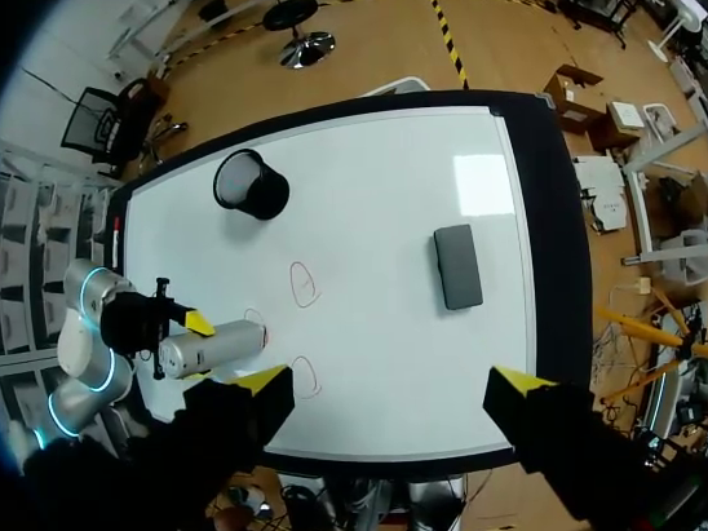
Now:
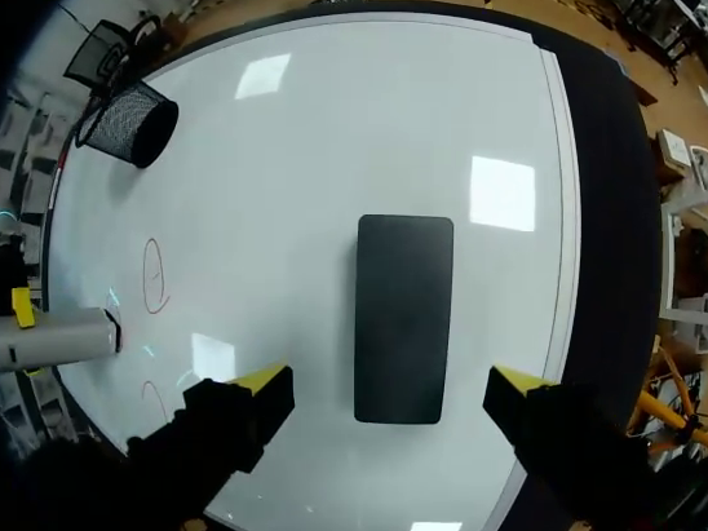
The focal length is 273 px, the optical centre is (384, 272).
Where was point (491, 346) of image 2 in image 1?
[495, 276]
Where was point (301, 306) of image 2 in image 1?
[409, 276]
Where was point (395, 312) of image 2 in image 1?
[456, 263]
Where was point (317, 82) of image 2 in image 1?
[385, 164]
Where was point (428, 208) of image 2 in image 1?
[455, 223]
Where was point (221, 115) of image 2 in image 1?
[328, 185]
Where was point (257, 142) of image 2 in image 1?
[363, 201]
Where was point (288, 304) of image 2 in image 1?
[402, 277]
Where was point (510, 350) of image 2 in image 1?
[504, 277]
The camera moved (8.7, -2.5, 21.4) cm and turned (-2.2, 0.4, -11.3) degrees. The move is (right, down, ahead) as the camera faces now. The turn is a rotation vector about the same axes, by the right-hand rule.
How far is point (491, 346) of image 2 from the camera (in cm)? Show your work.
Same point in image 1: (495, 276)
Lens distortion: too large to triangulate
Estimated depth: about 16.3 cm
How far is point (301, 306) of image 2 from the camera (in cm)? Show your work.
Same point in image 1: (409, 276)
Lens distortion: small
Without the rotation = (409, 276) rotated by (2.2, -0.4, 11.3) degrees = (407, 270)
Parallax in x = 407 - 301 = 106 px
Pixels from centre = 407 - 384 = 23 px
Depth = (focal length * move right - pixels from centre * move ahead) / parallax = (273 * 8.7 - 23 * 21.4) / 106 = (2375.1 - 492.2) / 106 = 1882.9 / 106 = 17.8 cm
